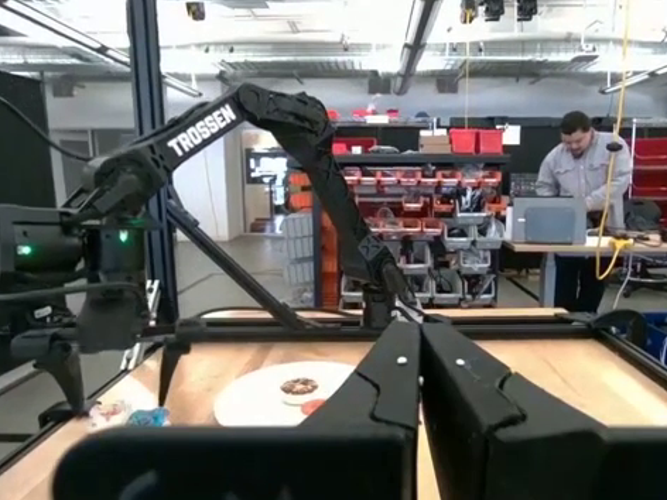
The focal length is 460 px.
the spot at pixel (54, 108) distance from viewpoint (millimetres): 5063
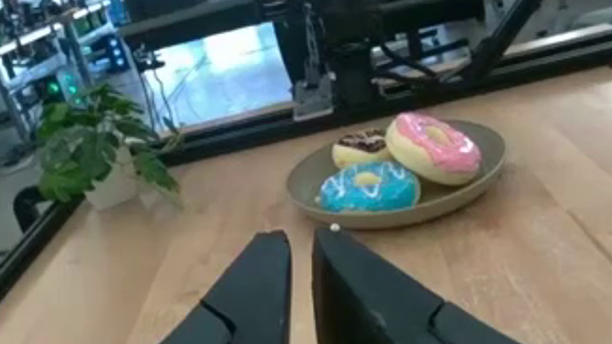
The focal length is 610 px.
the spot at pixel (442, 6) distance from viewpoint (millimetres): 1097
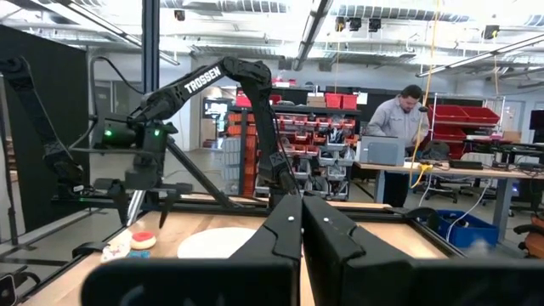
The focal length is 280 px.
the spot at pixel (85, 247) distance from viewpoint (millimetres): 537
